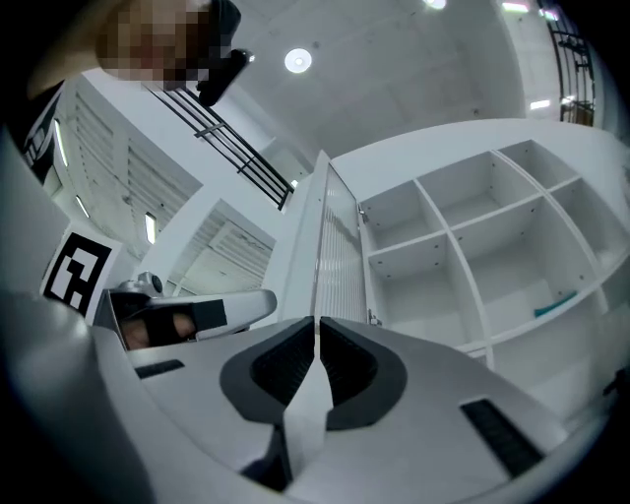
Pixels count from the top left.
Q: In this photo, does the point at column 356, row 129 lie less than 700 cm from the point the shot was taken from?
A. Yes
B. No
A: A
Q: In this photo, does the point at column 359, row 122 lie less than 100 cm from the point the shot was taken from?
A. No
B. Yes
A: A
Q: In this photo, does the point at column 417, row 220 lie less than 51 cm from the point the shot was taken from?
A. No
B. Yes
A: A
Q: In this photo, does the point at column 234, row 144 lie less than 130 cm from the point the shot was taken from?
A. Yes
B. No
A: B
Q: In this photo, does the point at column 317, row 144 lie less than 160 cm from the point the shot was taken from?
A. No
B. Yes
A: A
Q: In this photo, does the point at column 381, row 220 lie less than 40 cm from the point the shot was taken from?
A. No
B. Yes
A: A
